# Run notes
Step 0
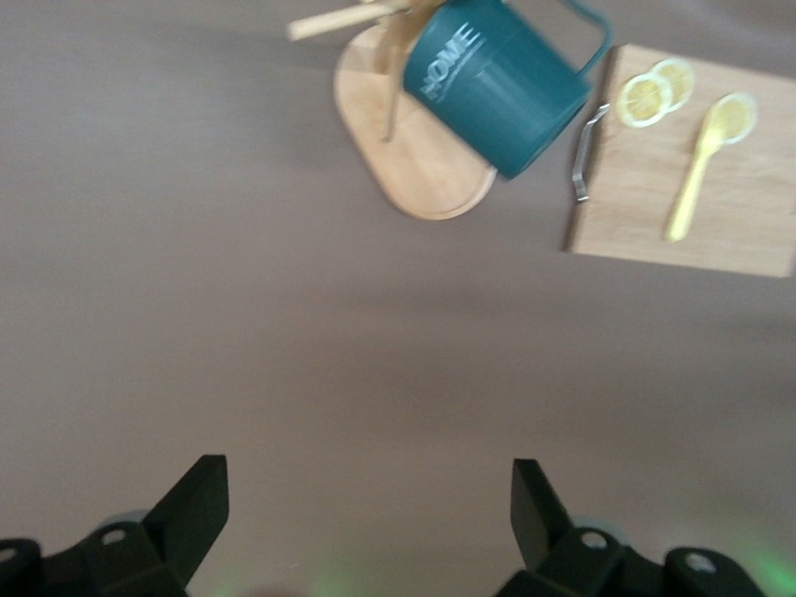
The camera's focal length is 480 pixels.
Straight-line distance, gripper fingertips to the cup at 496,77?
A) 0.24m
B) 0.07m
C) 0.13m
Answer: A) 0.24m
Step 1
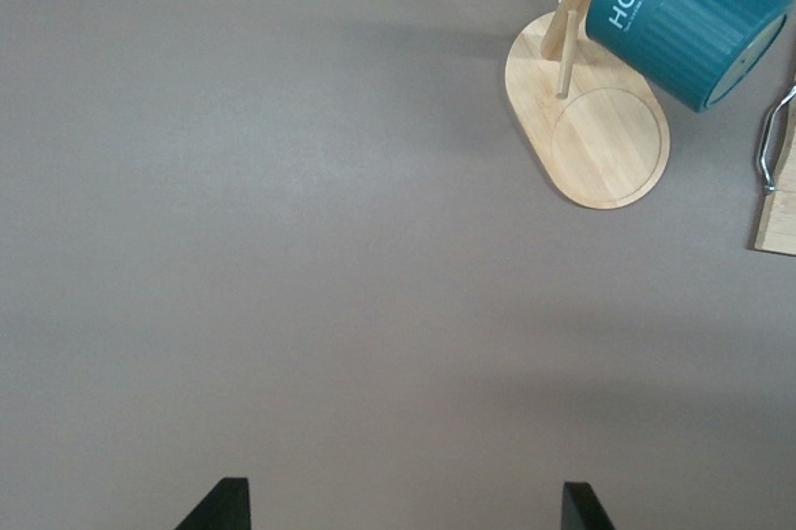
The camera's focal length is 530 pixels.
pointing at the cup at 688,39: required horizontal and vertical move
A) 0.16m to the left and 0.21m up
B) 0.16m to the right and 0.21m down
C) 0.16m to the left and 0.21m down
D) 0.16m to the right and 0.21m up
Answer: D) 0.16m to the right and 0.21m up
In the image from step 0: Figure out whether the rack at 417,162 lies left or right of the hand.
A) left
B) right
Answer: B) right
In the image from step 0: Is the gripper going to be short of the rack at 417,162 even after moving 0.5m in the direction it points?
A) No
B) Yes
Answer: A) No
